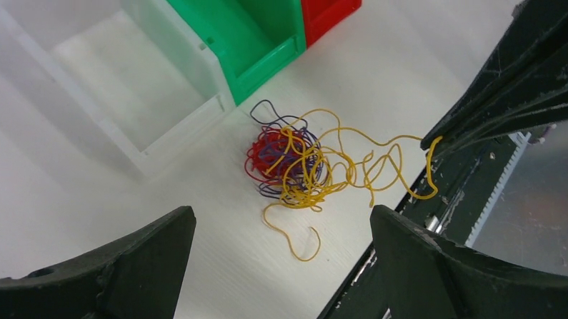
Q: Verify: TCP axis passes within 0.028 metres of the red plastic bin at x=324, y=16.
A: no
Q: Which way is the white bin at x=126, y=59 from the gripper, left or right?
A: left
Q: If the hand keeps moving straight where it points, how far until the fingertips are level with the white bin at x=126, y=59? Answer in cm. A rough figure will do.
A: 23 centimetres
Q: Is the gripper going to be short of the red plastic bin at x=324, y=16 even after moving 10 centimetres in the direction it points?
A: yes
